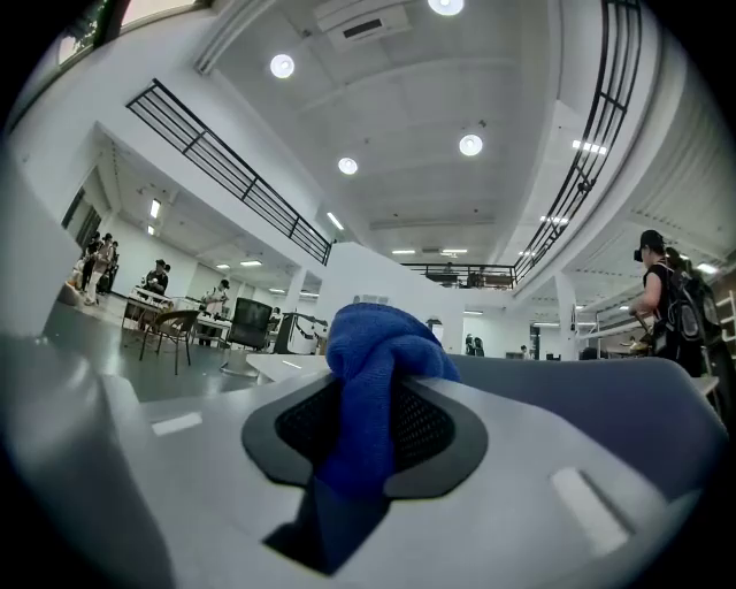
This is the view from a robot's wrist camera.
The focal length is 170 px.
Distance of the point at (411, 308) from the lens? 3.8 m from the camera.
What is the distance between the camera and the point at (488, 305)? It's 4.4 m away.
What's the depth to the point at (273, 241)? It's about 3.7 m away.
Depth ordering question: the point at (428, 247) in front of the point at (452, 216) relative to the camera? Answer yes or no. No
